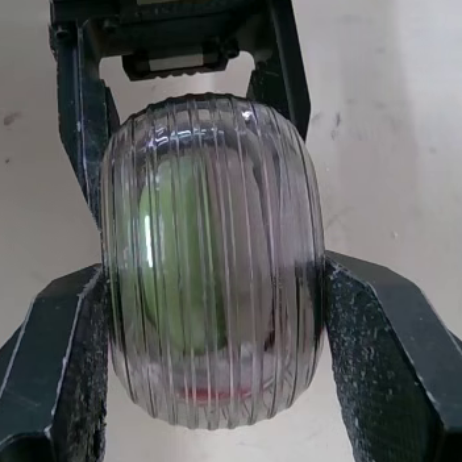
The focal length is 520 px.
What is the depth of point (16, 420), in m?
0.061
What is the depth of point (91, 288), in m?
0.088
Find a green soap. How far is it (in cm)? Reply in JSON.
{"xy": [178, 253], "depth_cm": 9.2}
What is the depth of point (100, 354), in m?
0.090
